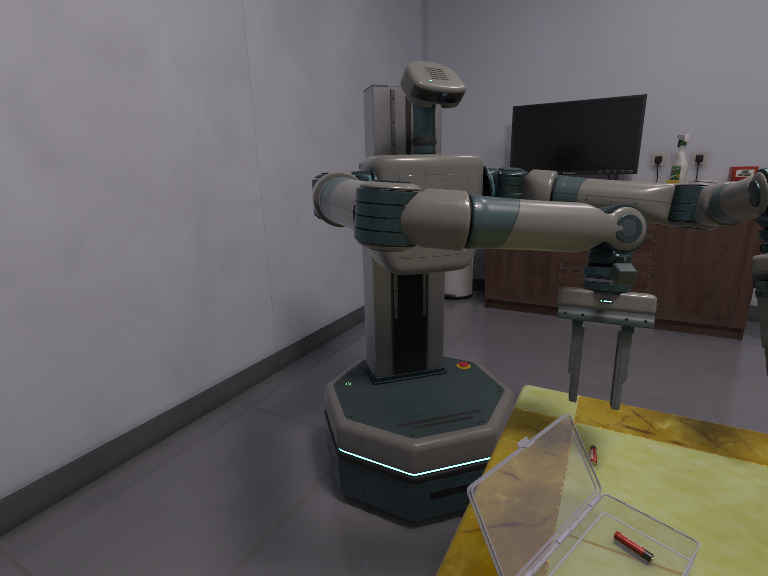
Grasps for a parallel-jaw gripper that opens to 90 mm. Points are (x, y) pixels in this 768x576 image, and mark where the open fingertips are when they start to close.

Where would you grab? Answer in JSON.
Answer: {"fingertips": [[608, 534], [659, 568]]}

